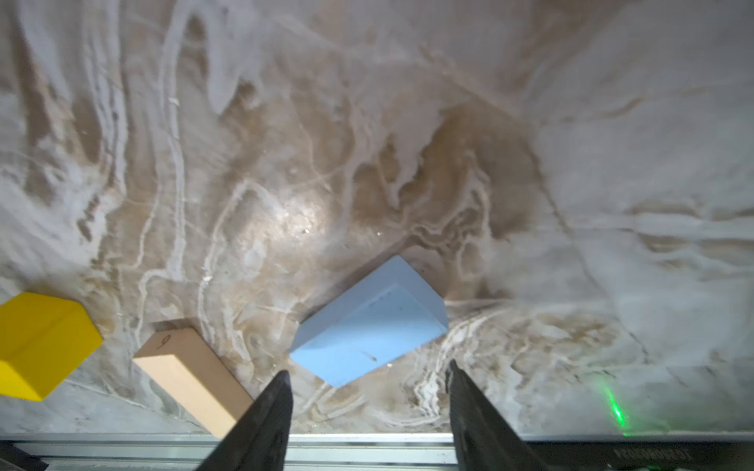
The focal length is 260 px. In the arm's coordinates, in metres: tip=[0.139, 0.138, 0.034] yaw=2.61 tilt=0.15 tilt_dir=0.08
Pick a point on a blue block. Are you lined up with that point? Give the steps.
Blue block: at (386, 316)
Spot straight below the gripper: (376, 358)
Offset right in the picture ≈ 0.003 m
Offset up in the picture ≈ 0.023 m
Picture right, in the arm's axes = (cos(yaw), sin(yaw)) = (cos(2.61), sin(2.61)) = (-0.862, 0.507)
Picture up, in the arm's axes = (-sin(yaw), cos(yaw)) = (-0.507, -0.862)
Move = offset right * picture right + offset up * picture up = 0.003 * (-0.862, 0.507) + 0.023 * (-0.507, -0.862) = (-0.014, -0.018) m
New position = tip + move = (0.139, 0.138) + (-0.014, -0.018) = (0.125, 0.120) m
Distance to move = sqrt((-0.014)^2 + (-0.018)^2) = 0.023 m
Lined up (within 0.02 m)? 0.023 >= 0.02, so no
